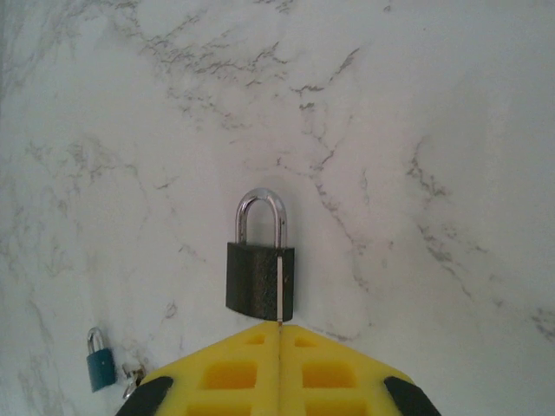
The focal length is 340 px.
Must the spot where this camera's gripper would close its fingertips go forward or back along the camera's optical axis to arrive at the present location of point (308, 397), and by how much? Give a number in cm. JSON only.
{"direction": "back", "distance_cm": 3.5}

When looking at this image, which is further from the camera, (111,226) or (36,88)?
(36,88)

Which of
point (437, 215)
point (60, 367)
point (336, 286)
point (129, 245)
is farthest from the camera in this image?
point (60, 367)

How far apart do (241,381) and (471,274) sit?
0.225ft

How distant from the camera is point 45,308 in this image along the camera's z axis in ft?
1.105

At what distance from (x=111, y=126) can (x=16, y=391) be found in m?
0.361

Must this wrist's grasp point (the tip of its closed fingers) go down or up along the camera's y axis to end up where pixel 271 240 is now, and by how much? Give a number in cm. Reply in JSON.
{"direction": "up", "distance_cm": 2.4}

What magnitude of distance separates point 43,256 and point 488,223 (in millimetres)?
389

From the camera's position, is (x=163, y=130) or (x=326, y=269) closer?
(x=326, y=269)

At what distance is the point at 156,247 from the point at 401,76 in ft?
0.522

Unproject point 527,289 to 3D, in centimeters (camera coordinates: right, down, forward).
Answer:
(6.4, 2.0, 8.7)

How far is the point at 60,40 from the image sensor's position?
0.325m

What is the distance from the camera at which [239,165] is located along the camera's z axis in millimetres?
157

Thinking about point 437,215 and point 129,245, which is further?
point 129,245

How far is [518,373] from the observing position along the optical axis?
8.7 cm

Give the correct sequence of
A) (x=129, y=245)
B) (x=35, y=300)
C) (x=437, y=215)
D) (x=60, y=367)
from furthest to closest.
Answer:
(x=35, y=300)
(x=60, y=367)
(x=129, y=245)
(x=437, y=215)

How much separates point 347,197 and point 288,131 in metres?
0.038

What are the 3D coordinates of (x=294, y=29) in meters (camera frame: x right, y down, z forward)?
(0.007, -0.073, 0.138)

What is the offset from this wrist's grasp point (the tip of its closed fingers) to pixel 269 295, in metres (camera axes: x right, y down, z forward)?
(-0.004, -0.004, 0.035)

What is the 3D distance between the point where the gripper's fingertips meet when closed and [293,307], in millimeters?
42

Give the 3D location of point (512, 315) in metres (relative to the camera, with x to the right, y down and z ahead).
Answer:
(0.062, 0.027, 0.088)

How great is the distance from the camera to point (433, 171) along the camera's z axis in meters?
0.102

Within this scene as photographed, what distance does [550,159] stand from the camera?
84 millimetres

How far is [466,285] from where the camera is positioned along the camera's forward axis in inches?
3.76

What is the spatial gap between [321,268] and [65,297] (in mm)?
273

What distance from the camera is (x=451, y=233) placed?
0.323ft

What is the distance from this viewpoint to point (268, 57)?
147mm
